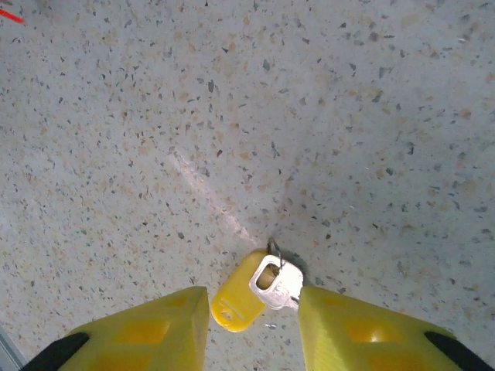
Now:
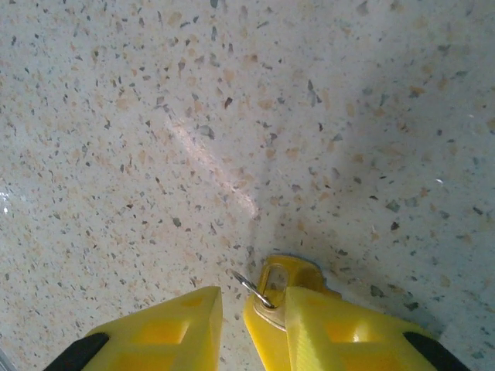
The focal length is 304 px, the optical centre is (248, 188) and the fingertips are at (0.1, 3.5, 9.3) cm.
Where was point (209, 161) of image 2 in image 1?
[205, 191]
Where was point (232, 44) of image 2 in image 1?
[222, 115]
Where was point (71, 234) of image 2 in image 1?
[94, 246]
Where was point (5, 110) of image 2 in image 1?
[46, 149]
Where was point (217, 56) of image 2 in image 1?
[212, 123]
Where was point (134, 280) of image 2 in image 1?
[145, 282]
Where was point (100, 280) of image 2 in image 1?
[116, 283]
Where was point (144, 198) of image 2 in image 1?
[156, 217]
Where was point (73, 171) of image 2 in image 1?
[101, 197]
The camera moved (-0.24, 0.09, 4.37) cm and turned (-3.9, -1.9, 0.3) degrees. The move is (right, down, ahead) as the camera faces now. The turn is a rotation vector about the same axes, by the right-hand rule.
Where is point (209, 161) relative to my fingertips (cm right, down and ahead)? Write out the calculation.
In image 1: (205, 191)
Lens distortion: small, but there's too little parallax to triangulate reliably
Depth: about 10.0 cm
Right of the camera = (x - centre x) * depth / focal length = (209 - 248) * 10.0 / 304 = -1.3 cm
Down from the camera = (y - centre y) * depth / focal length = (161 - 188) * 10.0 / 304 = -0.9 cm
From the fingertips = (right, down, depth) - fingertips = (-1.3, -0.9, 10.0) - (0.1, 3.5, 9.3) = (-1.4, -4.4, 0.7) cm
Is that point where the fingertips would close? no
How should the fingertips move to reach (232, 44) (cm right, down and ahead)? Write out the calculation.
In image 1: (222, 115)
Lens distortion: small
Without the rotation = (222, 115) rotated by (3.9, 1.9, -0.3) degrees = (231, 93)
Parallax in y = 93 - 44 = 49 px
Pixels from centre = 93 - 188 = -95 px
Depth = (focal length * move down - pixels from centre * move ahead) / parallax = (304 * 0.09 - (-95) * 4.37) / 49 = (27.36 - (-415.15)) / 49 = 442.51 / 49 = 9.0 cm
Right of the camera = (x - centre x) * depth / focal length = (232 - 248) * 9.0 / 304 = -0.5 cm
Down from the camera = (y - centre y) * depth / focal length = (44 - 188) * 9.0 / 304 = -4.3 cm
From the fingertips = (right, down, depth) - fingertips = (-0.5, -4.3, 9.0) - (0.1, 3.5, 9.3) = (-0.6, -7.8, -0.3) cm
Is that point where the fingertips would close? no
